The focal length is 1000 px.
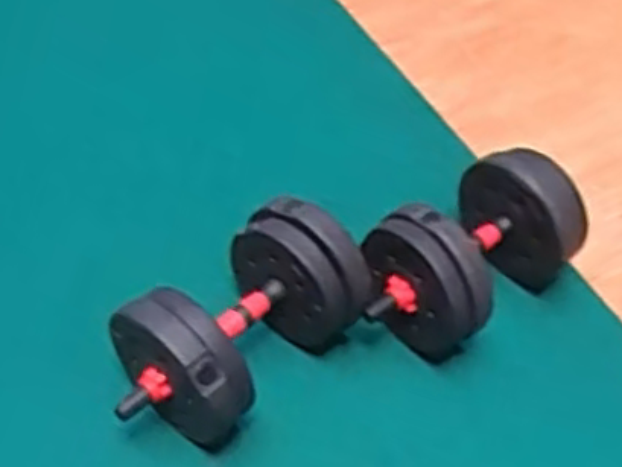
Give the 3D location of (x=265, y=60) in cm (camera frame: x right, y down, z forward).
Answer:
(-8.5, -32.5, 189.3)

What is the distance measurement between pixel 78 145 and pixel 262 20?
0.421m

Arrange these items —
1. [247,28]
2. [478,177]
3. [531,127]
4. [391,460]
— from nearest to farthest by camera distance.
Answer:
[391,460], [478,177], [531,127], [247,28]

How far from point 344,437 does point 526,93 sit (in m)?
0.741

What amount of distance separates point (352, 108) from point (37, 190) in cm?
55.3

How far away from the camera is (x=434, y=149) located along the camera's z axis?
1.660m

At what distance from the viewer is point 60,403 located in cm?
135.0

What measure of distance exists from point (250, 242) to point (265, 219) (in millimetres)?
53

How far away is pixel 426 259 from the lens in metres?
1.246

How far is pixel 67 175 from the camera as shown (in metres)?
1.728

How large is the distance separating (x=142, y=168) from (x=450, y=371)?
73.7 centimetres

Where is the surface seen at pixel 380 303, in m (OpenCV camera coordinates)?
(0.092, 0.092, 1.316)

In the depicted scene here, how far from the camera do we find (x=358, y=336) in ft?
4.452

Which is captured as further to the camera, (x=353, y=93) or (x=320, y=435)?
(x=353, y=93)

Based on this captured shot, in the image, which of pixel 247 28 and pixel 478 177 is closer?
pixel 478 177

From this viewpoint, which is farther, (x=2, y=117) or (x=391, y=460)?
(x=2, y=117)

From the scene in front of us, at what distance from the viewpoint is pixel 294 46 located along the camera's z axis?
1.867m

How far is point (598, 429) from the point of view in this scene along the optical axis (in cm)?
132.5

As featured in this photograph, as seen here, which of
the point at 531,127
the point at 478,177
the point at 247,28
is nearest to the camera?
the point at 478,177

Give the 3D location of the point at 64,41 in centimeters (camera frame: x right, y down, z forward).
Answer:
(-46.7, -36.4, 194.0)

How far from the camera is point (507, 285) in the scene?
1410 mm

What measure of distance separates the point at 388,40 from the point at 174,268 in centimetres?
55.2

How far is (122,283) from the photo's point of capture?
1595mm
